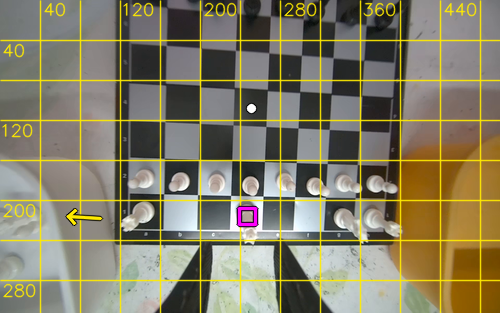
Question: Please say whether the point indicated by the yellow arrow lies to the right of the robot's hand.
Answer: No.

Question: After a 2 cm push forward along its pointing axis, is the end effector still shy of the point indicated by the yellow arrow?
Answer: Yes.

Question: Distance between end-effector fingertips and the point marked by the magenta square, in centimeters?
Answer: 6.6 cm.

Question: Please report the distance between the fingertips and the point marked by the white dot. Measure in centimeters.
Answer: 11.6 cm.

